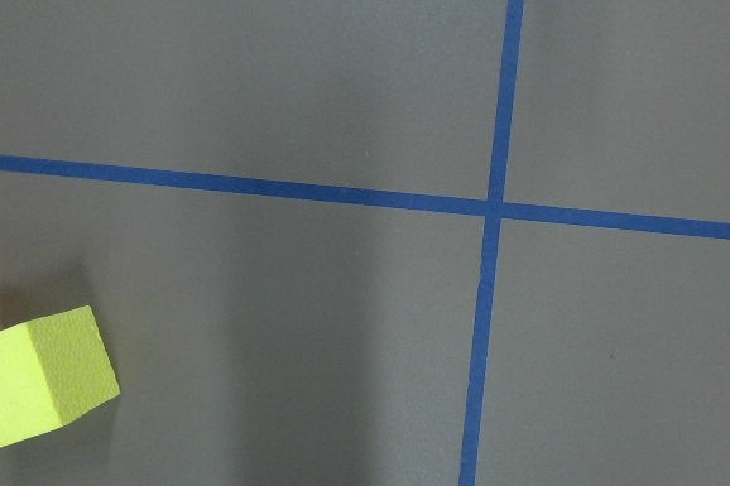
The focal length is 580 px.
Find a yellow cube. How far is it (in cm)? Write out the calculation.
Location: (57, 375)
Edges: (28, 322), (62, 425)
Size in the image = sqrt((62 - 28)**2 + (425 - 322)**2) = 108 px
Physical size ~ 5.9 cm
Distance from the camera = focal length * physical size / size in the image = 580 * 5.9 / 108 = 31.7 cm
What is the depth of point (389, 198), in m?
0.37
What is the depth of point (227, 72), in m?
0.37
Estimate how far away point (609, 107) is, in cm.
36.0
